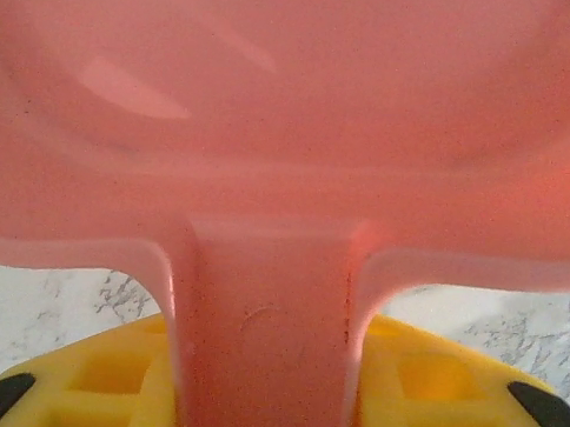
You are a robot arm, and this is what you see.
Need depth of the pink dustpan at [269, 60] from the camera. 3.4 in, roughly.
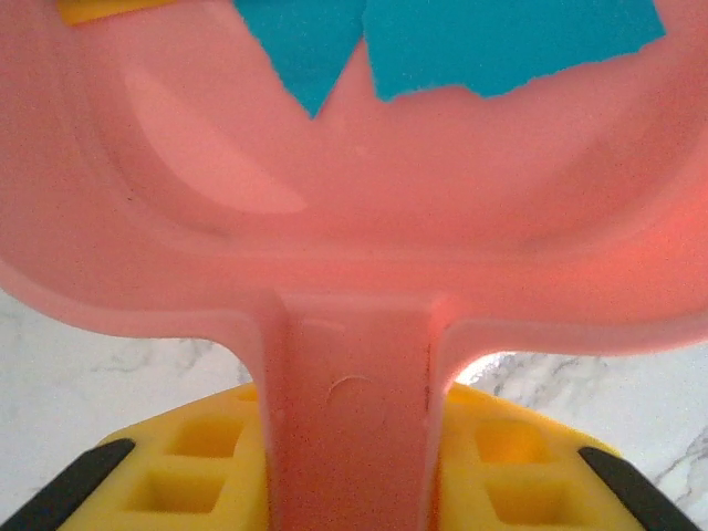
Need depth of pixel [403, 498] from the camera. 2.9 in, roughly.
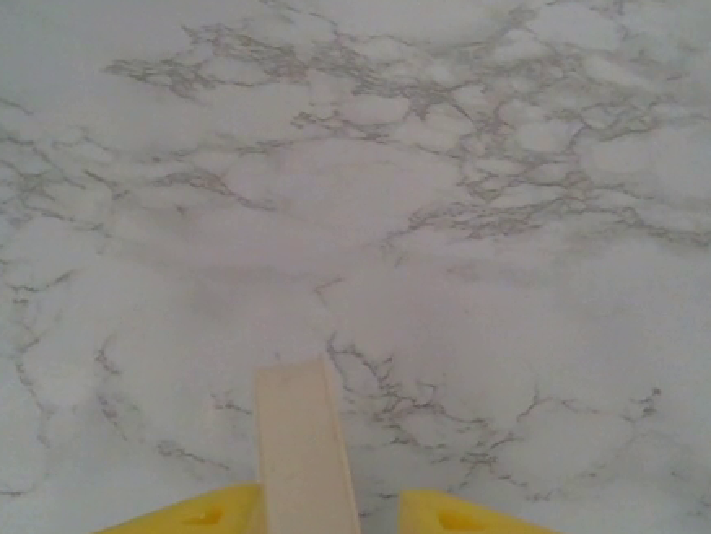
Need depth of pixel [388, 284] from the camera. 12.0 in, roughly.
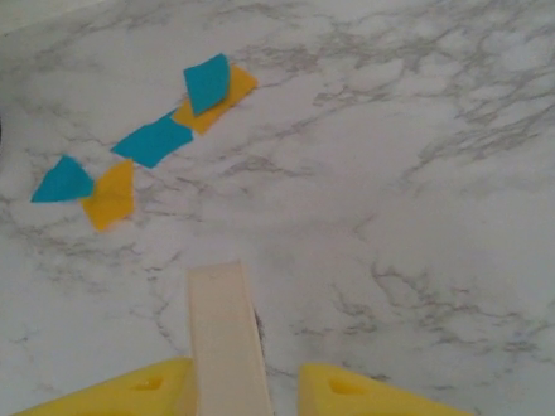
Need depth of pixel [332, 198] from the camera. 12.5 in, roughly.
